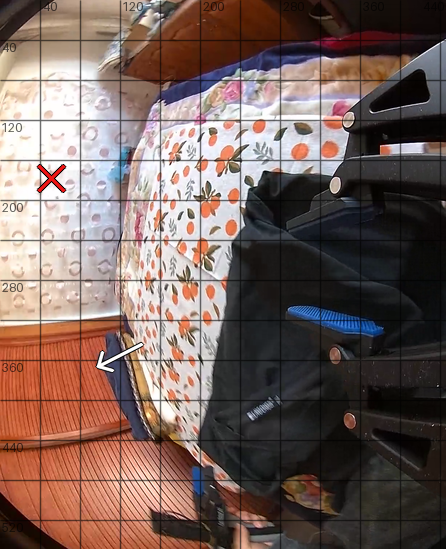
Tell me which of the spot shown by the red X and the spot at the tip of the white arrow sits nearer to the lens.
spot at the tip of the white arrow
